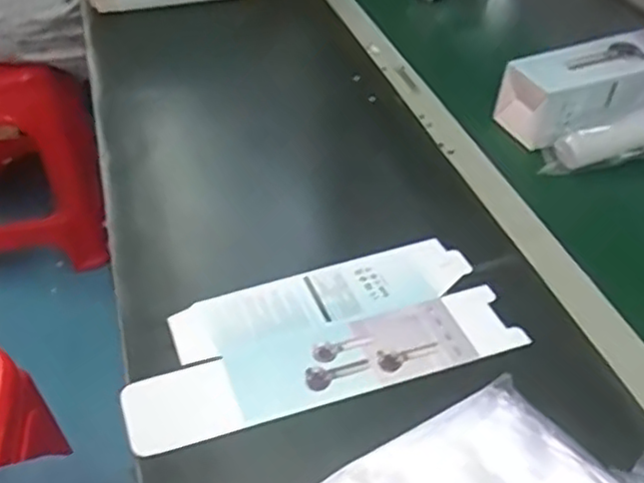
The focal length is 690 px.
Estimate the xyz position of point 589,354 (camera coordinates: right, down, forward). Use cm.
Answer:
(18.2, 7.9, 50.1)

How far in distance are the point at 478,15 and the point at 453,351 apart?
59.8cm

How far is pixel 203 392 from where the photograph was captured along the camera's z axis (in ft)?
1.457

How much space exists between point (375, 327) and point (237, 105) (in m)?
0.348

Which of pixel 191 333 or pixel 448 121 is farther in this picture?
pixel 448 121

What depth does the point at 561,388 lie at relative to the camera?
0.513m

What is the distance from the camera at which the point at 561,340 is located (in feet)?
1.676

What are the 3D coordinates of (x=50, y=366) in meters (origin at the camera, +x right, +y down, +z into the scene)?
(-0.609, 0.281, 1.464)

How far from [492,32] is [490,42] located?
1.3 cm

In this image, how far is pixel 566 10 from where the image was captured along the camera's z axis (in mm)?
997

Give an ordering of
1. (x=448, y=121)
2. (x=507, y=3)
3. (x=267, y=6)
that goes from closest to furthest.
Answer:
(x=448, y=121), (x=267, y=6), (x=507, y=3)

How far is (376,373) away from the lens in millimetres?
459

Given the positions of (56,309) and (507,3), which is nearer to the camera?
(507,3)

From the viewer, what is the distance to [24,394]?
2.663ft

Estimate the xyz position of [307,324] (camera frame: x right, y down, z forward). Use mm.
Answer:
(-11, 58, 480)

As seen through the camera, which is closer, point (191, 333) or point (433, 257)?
point (191, 333)

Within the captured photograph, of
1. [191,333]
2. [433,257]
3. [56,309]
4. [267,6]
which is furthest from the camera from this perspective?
[56,309]

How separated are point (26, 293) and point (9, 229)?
155mm

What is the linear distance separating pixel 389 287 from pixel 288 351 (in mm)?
97

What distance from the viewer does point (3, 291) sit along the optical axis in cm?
143.6

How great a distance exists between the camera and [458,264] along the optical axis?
1.758 feet

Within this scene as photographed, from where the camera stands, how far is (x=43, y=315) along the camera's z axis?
1.445m

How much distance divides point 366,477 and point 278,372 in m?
0.101
